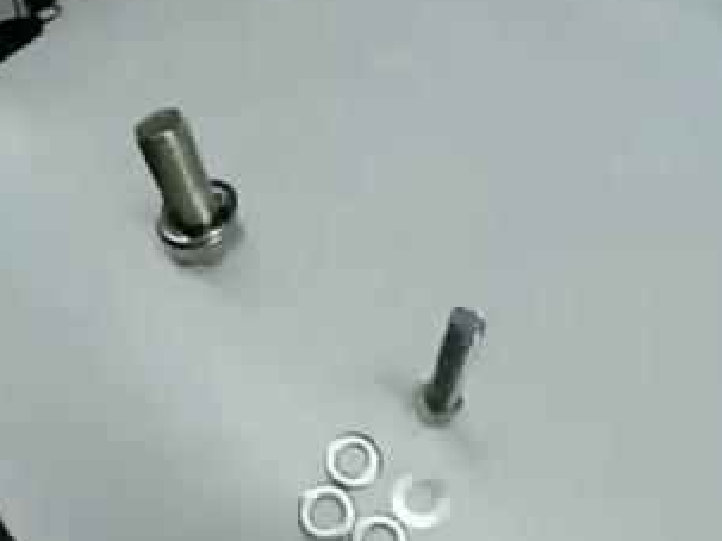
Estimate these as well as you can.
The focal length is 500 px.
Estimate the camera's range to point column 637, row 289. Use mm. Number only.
199
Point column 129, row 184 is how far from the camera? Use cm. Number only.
24.2
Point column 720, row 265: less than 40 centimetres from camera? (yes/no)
Yes.
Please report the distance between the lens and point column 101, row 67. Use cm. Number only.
32.5
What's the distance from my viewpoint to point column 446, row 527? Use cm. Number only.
14.6
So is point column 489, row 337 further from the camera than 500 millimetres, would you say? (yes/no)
No.
